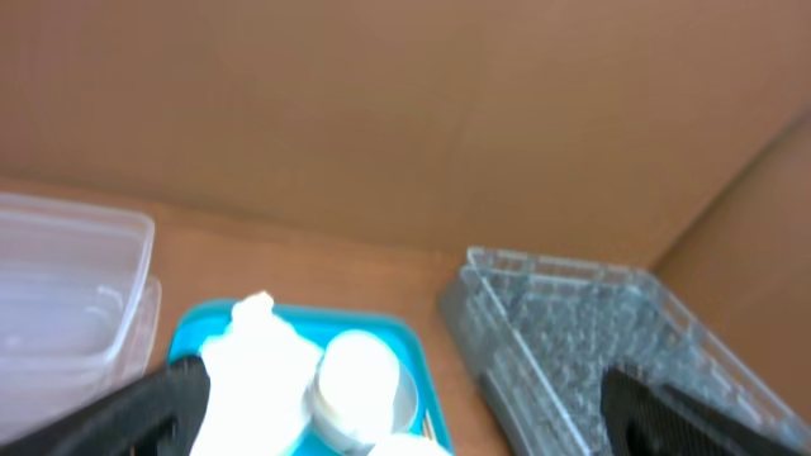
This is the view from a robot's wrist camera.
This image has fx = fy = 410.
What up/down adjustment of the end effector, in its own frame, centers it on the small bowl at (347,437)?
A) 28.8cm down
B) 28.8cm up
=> A
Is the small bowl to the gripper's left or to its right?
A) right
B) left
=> B
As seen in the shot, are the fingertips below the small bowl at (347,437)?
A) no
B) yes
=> A
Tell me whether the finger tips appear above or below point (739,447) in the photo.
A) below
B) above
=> B
